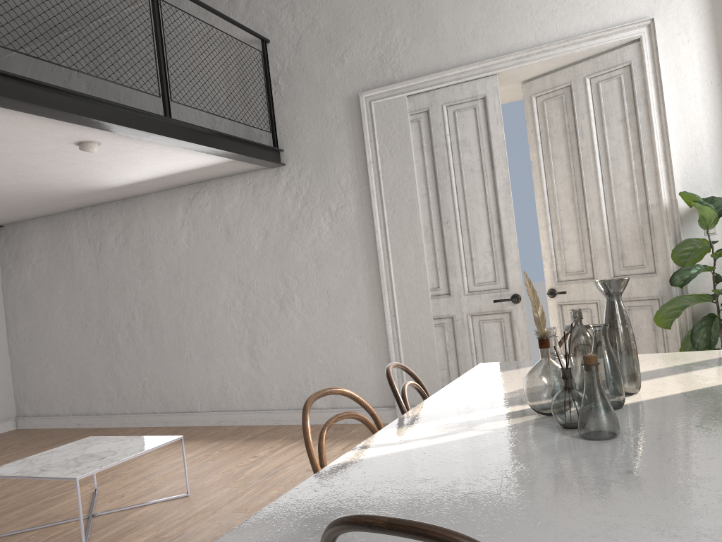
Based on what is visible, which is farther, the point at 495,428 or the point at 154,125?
the point at 154,125

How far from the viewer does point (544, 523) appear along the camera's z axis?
112 centimetres

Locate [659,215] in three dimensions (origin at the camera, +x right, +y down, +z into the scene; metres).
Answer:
(2.21, -0.45, 4.62)

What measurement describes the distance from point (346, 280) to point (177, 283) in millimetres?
1953

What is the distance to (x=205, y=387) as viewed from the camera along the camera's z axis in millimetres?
6397

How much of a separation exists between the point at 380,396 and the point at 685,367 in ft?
11.2

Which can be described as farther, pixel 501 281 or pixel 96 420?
pixel 96 420

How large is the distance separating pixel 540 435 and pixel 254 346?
4.70 metres

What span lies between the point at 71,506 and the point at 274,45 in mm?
4253

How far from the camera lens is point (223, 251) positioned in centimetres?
624

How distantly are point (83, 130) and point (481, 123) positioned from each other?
3031 millimetres

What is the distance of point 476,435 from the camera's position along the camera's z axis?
1.78 m

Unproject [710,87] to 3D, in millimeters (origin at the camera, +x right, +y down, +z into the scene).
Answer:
(2482, -1338, 4442)

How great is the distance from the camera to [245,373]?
6.19m

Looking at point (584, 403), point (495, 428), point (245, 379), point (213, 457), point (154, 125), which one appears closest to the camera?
point (584, 403)

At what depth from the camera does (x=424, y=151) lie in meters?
5.37

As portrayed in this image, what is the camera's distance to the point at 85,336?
707 cm

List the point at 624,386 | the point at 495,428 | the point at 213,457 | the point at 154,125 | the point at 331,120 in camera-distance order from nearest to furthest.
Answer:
the point at 495,428 → the point at 624,386 → the point at 154,125 → the point at 213,457 → the point at 331,120

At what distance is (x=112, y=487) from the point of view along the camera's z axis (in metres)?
4.52

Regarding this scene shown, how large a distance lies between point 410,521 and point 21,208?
6894 millimetres

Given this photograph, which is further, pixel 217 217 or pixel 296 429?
pixel 217 217

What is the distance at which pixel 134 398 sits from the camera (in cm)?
680

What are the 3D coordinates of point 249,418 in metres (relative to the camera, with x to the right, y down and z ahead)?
(-1.09, 1.40, 6.15)
